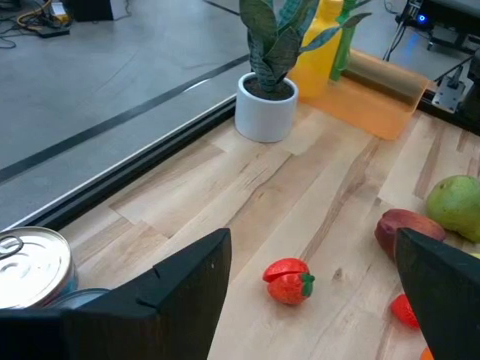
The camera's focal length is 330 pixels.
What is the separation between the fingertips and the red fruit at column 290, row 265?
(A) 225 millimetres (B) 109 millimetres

A

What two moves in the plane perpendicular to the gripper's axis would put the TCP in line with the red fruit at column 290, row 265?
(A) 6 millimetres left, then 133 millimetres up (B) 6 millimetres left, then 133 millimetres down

B

